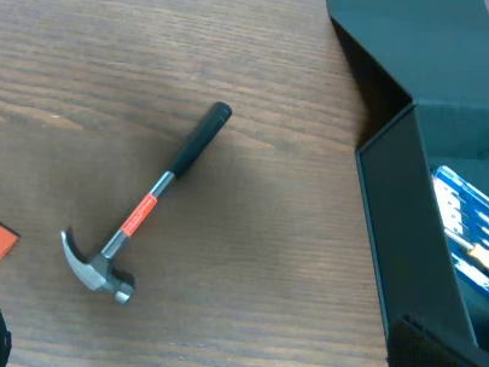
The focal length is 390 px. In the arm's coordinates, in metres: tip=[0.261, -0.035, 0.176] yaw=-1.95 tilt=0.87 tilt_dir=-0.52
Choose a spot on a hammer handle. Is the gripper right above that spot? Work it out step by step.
Hammer handle: at (219, 114)
Where the gripper would land: (152, 348)
Error right in the picture ≈ 0.045 m
Error up in the picture ≈ 0.186 m
Picture right, in the arm's axes = (cos(yaw), sin(yaw)) = (cos(-1.95), sin(-1.95)) = (-0.370, -0.929)
Picture up, in the arm's axes = (-sin(yaw), cos(yaw)) = (0.929, -0.370)
Move = error right * picture right + error up * picture up = 0.045 * (-0.370, -0.929) + 0.186 * (0.929, -0.370) = (0.156, -0.111) m
Target = tip + move = (0.261, -0.035) + (0.156, -0.111) = (0.417, -0.146) m
Distance to move = sqrt(0.156^2 + (-0.111)^2) = 0.191 m
Lined up (within 0.02 m)? 0.191 >= 0.02, so no
